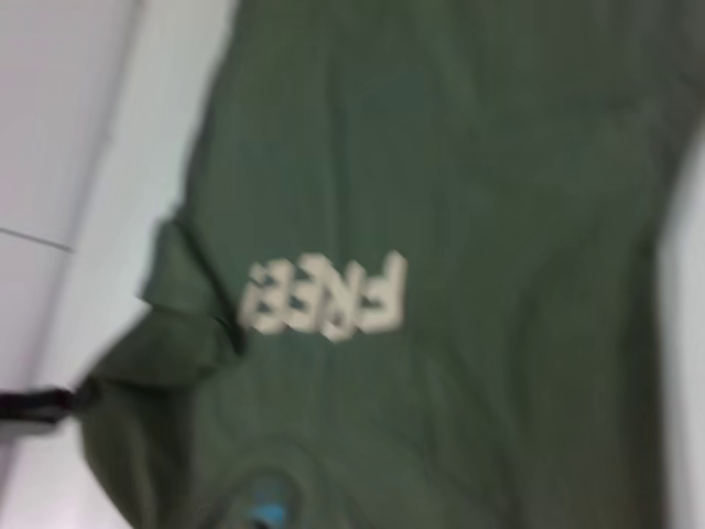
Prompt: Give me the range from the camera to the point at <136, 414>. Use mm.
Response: 540 millimeters.

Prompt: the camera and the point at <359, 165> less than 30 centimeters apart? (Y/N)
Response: N.

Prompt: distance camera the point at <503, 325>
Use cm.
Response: 33.2 centimeters.

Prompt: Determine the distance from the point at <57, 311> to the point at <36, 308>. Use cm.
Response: 2.9 centimeters.

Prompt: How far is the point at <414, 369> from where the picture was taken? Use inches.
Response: 14.6 inches.

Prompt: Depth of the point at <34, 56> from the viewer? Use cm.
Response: 89.1 centimeters.

